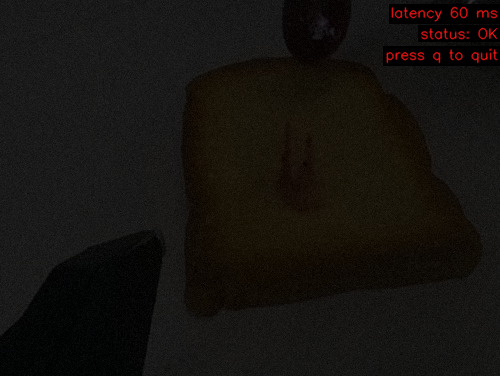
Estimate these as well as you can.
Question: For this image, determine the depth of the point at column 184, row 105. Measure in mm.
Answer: 276 millimetres

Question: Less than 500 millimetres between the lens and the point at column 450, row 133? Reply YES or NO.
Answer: YES

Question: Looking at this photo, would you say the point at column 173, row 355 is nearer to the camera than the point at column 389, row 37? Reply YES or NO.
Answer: YES

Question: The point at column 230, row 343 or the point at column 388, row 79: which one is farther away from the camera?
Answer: the point at column 388, row 79

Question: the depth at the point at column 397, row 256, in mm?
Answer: 203 millimetres

